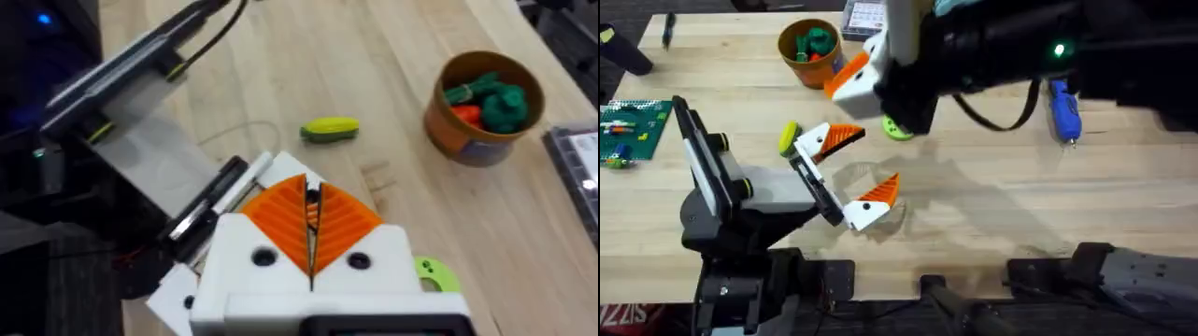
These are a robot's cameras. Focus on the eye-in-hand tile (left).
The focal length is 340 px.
### Report the depth value at the vegetable seen at x=329, y=129.
~0.512 m

### Which is at a greater distance from the camera, the spot at x=496, y=42 or the spot at x=304, y=256?
the spot at x=496, y=42

### Please report the distance between the lens and the spot at x=517, y=221.
~0.488 m

### If I'm looking through this camera, how far away is the spot at x=367, y=215?
~0.168 m

### Is the spot at x=169, y=206 more distant from the camera than 0.5 m?
no

